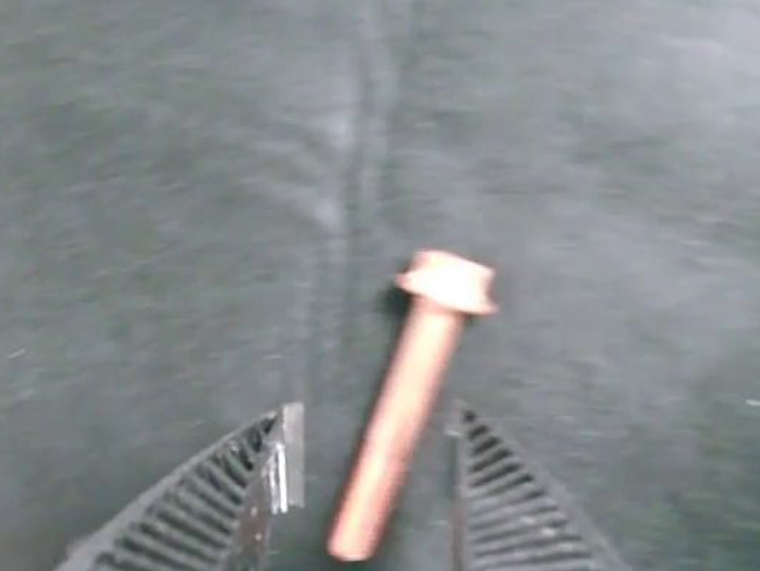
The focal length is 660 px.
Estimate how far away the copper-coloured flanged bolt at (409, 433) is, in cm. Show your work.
Physical size: about 6.8 cm
Edge pixels: (383, 531), (457, 255)
Size in the image = sqrt((457 - 383)^2 + (531 - 255)^2) = 286 px
Distance = focal length * physical size / size in the image = 660 * 6.8 / 286 = 15.7 cm
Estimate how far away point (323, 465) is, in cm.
16.0
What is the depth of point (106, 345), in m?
0.169
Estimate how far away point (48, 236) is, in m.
0.170
